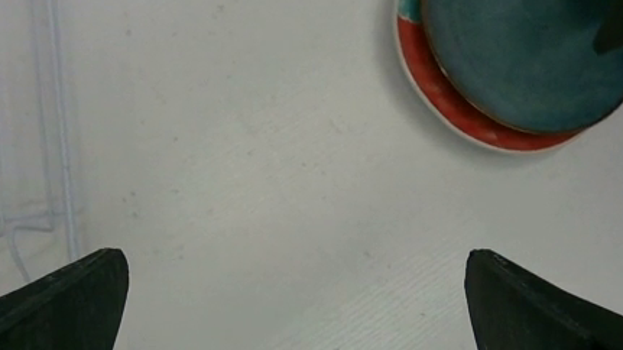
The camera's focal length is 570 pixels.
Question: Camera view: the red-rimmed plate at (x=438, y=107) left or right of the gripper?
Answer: right

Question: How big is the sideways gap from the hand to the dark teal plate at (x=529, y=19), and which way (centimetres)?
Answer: right by 19.3 cm

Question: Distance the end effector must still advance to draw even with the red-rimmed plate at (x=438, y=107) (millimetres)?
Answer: roughly 260 mm

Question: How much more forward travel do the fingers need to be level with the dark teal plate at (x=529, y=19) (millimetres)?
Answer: roughly 350 mm

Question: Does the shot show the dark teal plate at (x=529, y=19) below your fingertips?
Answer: no

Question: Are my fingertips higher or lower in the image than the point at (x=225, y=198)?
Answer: lower

